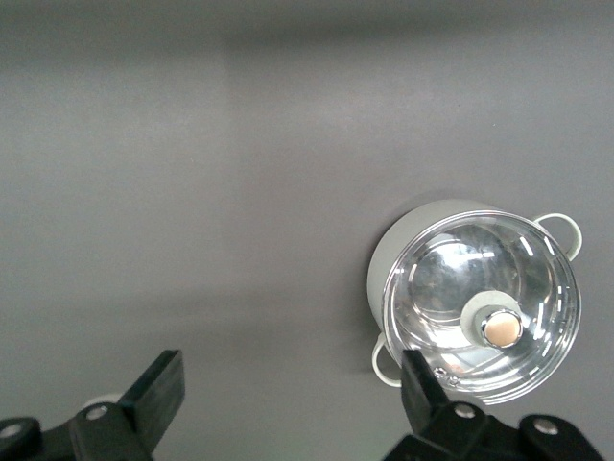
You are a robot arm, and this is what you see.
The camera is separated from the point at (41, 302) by 592 mm.
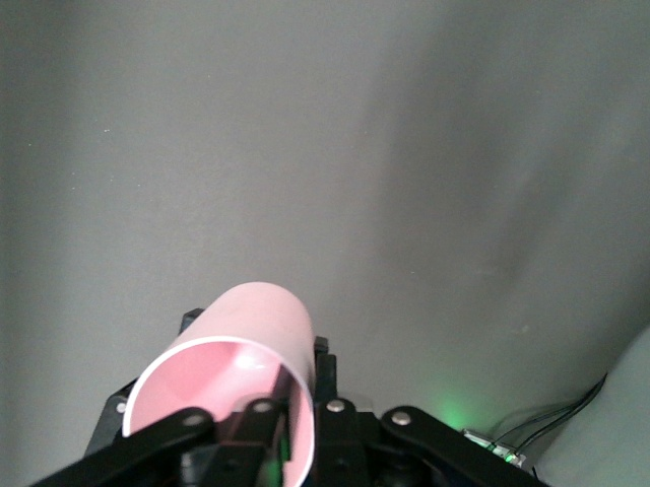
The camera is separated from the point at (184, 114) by 524 mm.
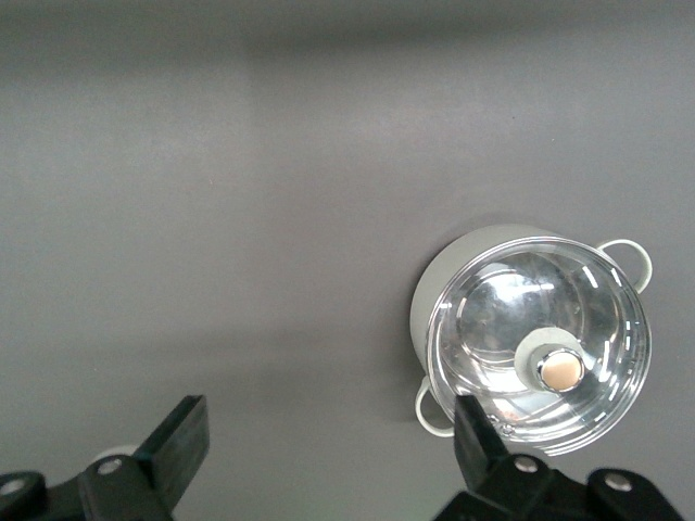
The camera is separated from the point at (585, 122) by 542 mm.
